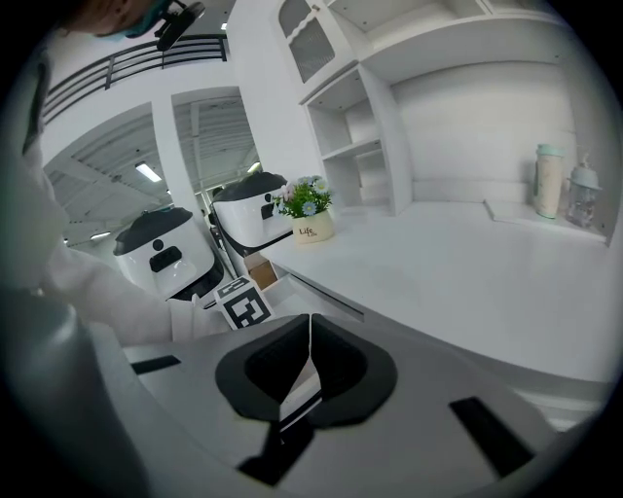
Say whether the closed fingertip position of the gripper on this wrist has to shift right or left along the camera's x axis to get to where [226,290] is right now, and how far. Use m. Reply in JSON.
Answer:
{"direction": "left", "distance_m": 0.128}

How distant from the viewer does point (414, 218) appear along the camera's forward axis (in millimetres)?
384

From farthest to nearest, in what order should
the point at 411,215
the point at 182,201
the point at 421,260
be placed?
1. the point at 182,201
2. the point at 411,215
3. the point at 421,260

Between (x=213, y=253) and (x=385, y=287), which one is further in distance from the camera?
(x=213, y=253)

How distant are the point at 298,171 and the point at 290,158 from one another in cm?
13.3

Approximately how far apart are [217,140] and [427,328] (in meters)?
4.17

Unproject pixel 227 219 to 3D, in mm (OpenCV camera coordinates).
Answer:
(-517, -160, 814)

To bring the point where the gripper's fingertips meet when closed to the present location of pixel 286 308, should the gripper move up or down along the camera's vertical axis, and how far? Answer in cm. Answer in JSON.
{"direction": "down", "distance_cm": 16.0}

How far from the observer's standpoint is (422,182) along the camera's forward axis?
491mm

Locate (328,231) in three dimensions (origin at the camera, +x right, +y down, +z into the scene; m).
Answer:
(0.044, -0.041, 0.408)

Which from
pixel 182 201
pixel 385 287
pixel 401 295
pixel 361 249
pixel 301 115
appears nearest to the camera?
pixel 401 295

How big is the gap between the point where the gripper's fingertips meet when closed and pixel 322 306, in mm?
307

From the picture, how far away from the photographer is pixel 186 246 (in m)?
0.62

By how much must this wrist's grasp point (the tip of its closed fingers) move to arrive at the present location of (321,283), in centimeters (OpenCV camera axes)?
(2.2, 1.2, 14.0)

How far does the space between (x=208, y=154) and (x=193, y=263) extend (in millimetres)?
4002

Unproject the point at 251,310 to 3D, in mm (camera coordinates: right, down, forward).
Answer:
(-91, 97, 200)

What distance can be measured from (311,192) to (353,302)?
277mm

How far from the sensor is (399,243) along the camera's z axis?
0.948 feet

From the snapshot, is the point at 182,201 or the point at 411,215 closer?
the point at 411,215

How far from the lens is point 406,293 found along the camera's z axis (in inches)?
6.94

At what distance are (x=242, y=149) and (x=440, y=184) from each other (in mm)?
4879

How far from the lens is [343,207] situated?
0.66m

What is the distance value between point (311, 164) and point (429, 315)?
3.289ft

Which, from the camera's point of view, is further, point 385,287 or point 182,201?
point 182,201

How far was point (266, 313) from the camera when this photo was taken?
8.18 inches

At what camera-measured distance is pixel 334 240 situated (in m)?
0.39

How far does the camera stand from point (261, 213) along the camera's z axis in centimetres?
82.0
